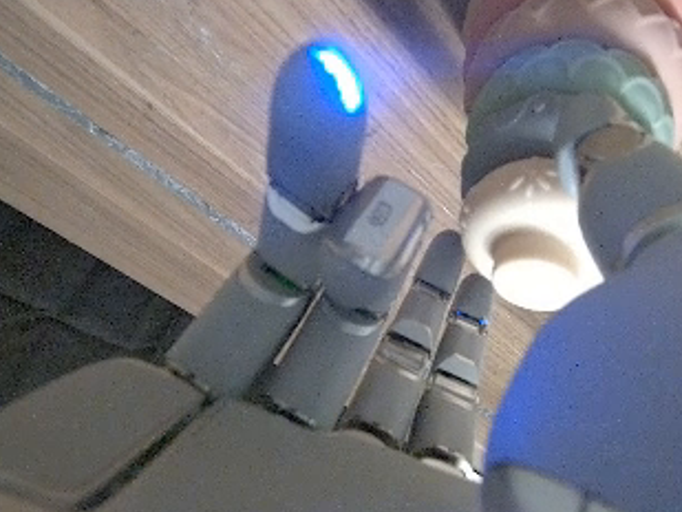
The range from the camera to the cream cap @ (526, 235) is 13 centimetres.
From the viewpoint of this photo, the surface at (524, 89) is 13 centimetres away.
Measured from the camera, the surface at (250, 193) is 38 centimetres away.
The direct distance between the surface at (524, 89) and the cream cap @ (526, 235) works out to 3 centimetres.
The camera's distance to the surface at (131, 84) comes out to 33 centimetres.
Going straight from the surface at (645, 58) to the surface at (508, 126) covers 4 centimetres.
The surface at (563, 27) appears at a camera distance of 14 centimetres.
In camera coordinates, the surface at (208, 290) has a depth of 56 centimetres.
